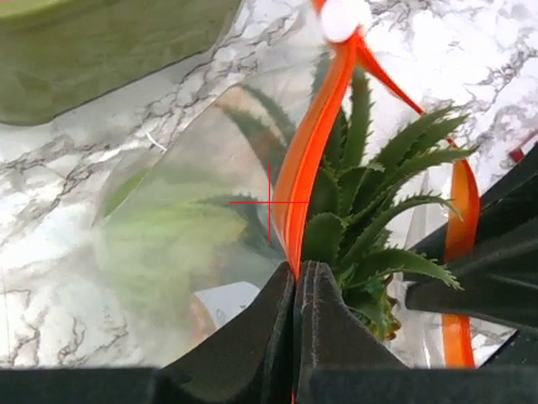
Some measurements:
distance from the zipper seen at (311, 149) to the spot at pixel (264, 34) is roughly 35.8 centimetres
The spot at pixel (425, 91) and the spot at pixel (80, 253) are 34.1 centimetres apart.
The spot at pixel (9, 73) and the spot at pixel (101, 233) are 12.8 centimetres apart.
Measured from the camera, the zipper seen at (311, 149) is 15.7 centimetres away.
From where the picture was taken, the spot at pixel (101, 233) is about 40.0 centimetres away.
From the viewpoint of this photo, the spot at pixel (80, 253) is 39.6 centimetres away.
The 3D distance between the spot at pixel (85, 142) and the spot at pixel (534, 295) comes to 33.2 centimetres.
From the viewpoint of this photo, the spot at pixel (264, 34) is 48.8 centimetres away.
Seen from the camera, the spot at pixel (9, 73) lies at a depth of 31.5 centimetres.
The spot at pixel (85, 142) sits 42.0 centimetres from the camera.
